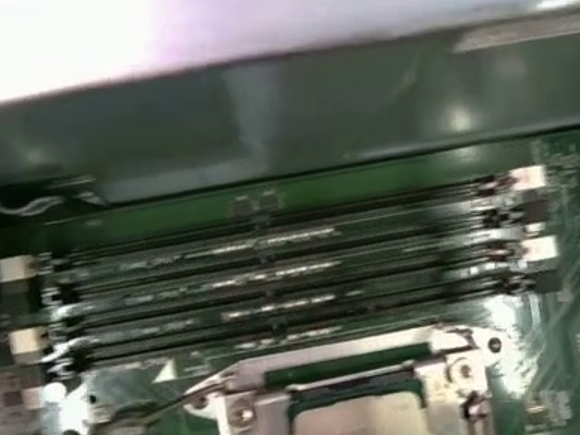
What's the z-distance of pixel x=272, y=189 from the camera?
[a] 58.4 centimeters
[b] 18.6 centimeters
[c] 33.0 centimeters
[b]
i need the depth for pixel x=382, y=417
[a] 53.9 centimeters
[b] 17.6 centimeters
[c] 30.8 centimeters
[b]
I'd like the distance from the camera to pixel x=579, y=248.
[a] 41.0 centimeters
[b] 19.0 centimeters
[b]
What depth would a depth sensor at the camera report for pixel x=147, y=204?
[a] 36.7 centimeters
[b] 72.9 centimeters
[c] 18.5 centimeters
[c]
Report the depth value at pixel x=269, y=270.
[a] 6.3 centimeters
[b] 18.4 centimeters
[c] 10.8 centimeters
[b]
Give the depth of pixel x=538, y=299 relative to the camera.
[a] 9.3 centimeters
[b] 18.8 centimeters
[b]
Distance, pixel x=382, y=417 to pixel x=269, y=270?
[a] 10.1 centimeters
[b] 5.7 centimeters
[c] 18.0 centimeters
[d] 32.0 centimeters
[b]
